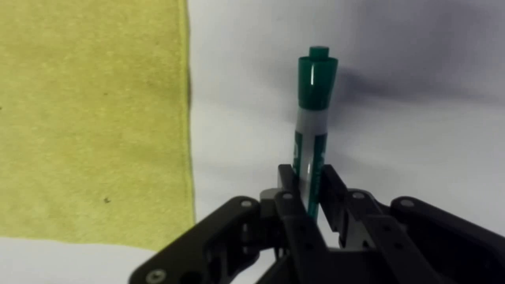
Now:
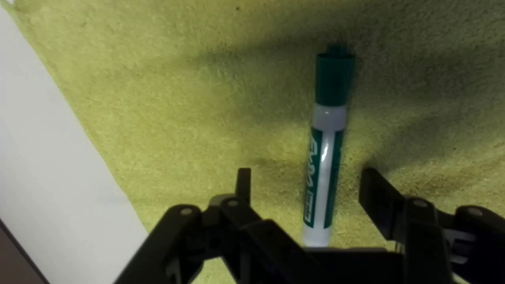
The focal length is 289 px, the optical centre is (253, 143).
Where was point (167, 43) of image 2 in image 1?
out of view
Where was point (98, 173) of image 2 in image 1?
out of view
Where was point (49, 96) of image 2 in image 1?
out of view
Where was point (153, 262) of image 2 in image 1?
on the gripper
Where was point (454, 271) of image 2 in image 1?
on the gripper
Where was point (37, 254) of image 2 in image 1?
out of view
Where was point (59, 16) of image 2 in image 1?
out of view
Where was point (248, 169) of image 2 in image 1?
on the gripper
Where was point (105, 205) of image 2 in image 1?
out of view
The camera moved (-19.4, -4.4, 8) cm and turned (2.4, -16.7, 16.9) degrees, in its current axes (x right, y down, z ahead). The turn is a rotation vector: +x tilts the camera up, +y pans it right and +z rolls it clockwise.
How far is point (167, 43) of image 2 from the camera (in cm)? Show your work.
Match in image 1: out of view, so can't triangulate
Depth by eye ≈ 16.0 cm
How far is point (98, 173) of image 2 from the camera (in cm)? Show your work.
Match in image 1: out of view, so can't triangulate
Depth by eye ≈ 22.0 cm
